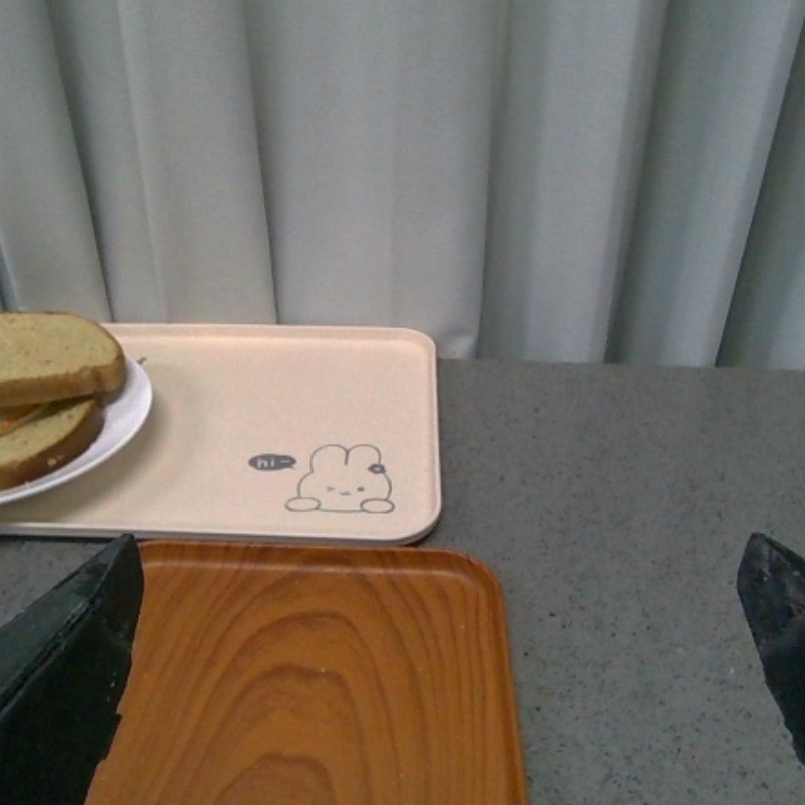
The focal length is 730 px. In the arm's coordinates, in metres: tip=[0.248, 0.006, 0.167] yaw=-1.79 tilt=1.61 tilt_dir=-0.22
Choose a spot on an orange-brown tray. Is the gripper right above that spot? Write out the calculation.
Orange-brown tray: at (306, 682)
Where the gripper would land: below the image
Offset right in the image ≈ -0.044 m
Offset up in the image ≈ 0.167 m
Image right, in the arm's axes = (cos(yaw), sin(yaw)) = (cos(-1.79), sin(-1.79)) = (-0.217, -0.976)
Image up, in the arm's axes = (-sin(yaw), cos(yaw)) = (0.976, -0.217)
Move = offset right × image right + offset up × image up = -0.044 × (-0.217, -0.976) + 0.167 × (0.976, -0.217) = (0.173, 0.007) m
Target = tip + move = (0.248, 0.006) + (0.173, 0.007) = (0.421, 0.013) m
Distance to move = √(0.173² + 0.007²) = 0.173 m
Lined up (within 0.02 m)? 0.173 ≥ 0.02, so no
